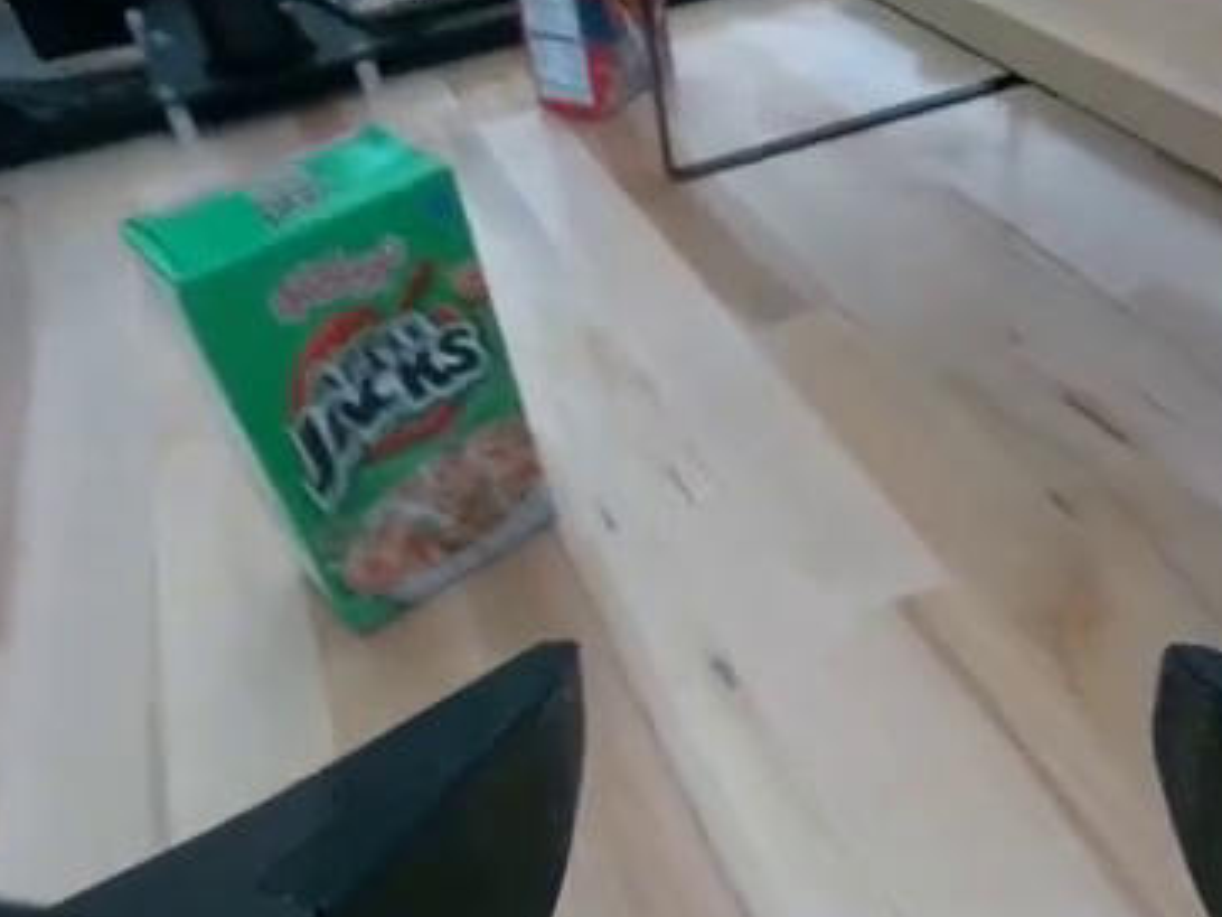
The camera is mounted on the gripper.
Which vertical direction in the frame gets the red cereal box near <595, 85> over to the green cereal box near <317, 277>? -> down
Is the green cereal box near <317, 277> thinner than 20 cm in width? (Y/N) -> Y
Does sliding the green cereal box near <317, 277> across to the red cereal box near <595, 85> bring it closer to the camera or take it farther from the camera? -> farther
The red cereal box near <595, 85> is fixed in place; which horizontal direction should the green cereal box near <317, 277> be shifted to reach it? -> right
